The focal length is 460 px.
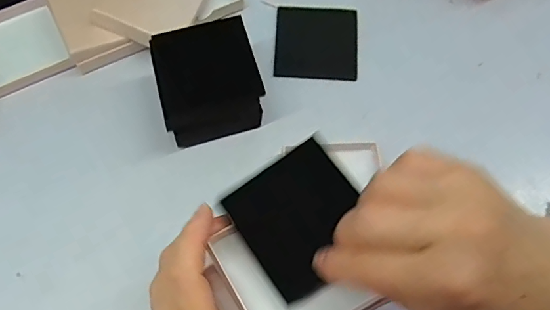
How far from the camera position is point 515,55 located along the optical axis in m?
0.437

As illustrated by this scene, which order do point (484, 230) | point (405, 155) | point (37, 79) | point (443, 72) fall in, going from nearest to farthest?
point (484, 230) → point (405, 155) → point (37, 79) → point (443, 72)

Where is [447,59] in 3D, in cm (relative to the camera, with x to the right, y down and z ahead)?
(14.6, -8.0, 42.9)

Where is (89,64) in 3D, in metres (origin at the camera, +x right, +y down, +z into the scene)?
(-0.158, -0.077, 0.384)

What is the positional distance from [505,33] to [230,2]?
0.792ft

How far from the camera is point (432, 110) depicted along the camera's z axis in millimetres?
406

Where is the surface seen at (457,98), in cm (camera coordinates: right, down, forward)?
(15.1, -4.6, 41.7)

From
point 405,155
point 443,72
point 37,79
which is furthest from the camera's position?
point 443,72

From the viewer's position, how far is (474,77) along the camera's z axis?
1.398ft

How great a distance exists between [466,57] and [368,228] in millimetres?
277

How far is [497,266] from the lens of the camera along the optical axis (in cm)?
20.0

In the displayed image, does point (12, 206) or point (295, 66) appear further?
point (295, 66)

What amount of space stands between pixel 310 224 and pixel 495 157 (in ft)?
0.549

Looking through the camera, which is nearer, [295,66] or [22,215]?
[22,215]

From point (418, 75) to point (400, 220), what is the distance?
241mm

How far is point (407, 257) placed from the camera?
0.205m

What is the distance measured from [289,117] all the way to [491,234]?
21.9 centimetres

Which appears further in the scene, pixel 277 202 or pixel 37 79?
pixel 37 79

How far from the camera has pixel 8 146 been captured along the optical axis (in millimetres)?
361

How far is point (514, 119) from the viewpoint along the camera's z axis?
0.411 metres

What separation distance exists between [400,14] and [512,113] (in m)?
0.127

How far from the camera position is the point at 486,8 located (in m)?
0.449

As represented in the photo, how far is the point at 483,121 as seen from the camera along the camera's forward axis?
407 millimetres
